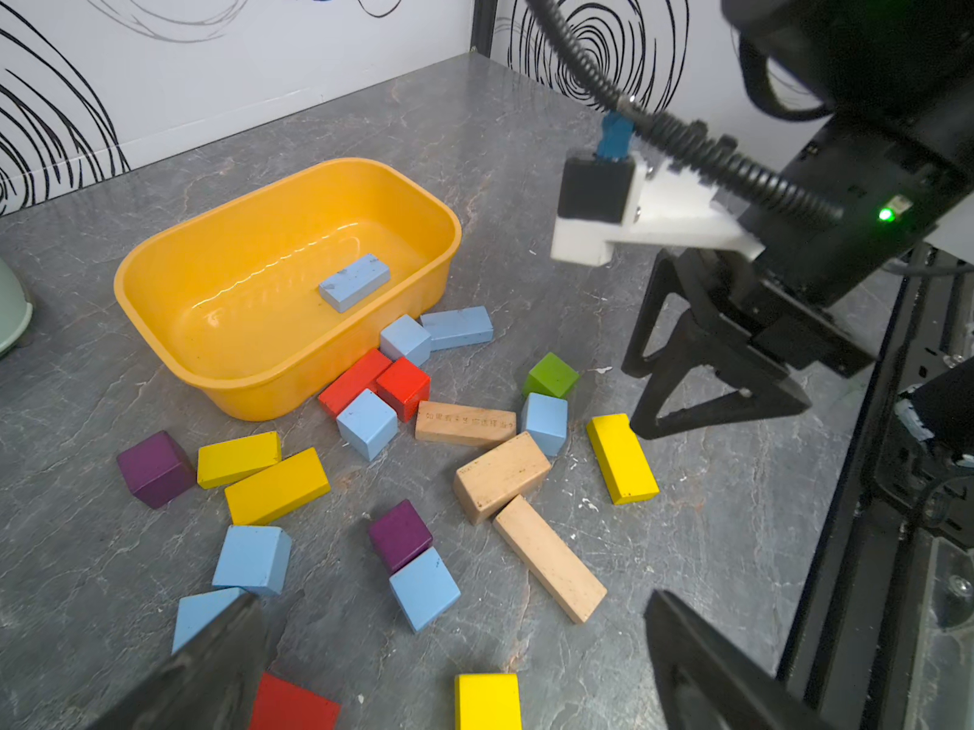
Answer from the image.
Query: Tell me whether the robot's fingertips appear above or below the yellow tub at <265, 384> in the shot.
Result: below
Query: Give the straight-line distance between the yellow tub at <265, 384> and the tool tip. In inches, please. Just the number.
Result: 8.0
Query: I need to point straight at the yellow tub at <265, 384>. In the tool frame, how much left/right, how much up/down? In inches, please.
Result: left by 4.6, then down by 1.4
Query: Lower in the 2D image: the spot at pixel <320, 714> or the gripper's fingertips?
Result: the spot at pixel <320, 714>
